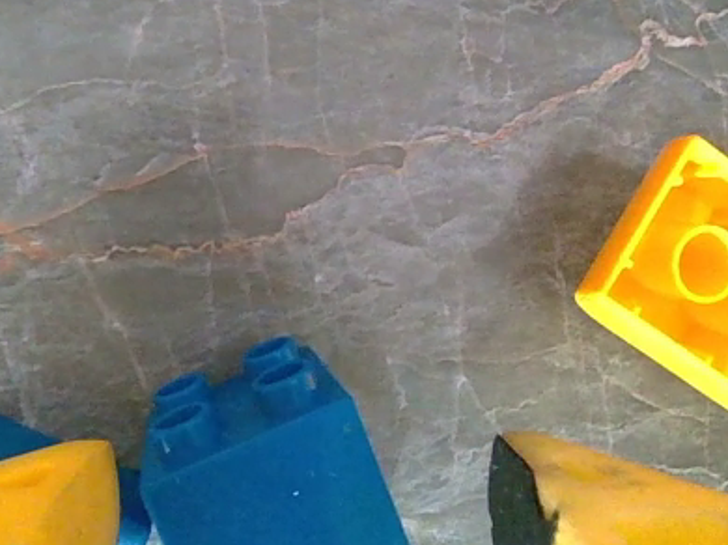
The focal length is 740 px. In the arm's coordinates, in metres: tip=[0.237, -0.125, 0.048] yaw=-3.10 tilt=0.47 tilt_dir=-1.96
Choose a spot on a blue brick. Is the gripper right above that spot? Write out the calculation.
Blue brick: at (280, 544)
Spot straight below the gripper: (289, 454)
Offset right in the image ≈ -0.001 m
Offset up in the image ≈ -0.012 m
Image right, in the arm's axes = (cos(yaw), sin(yaw)) = (cos(-3.10), sin(-3.10)) = (-0.999, -0.042)
Image up, in the arm's axes = (-sin(yaw), cos(yaw)) = (0.042, -0.999)
Move = offset right · image right + offset up · image up = -0.001 · (-0.999, -0.042) + (-0.012) · (0.042, -0.999) = (0.000, 0.012) m
Target = tip + move = (0.237, -0.125) + (0.000, 0.012) = (0.237, -0.113) m
Distance to move = √(0.000² + 0.012²) = 0.012 m
Lined up (within 0.02 m)? 0.012 < 0.02, so yes
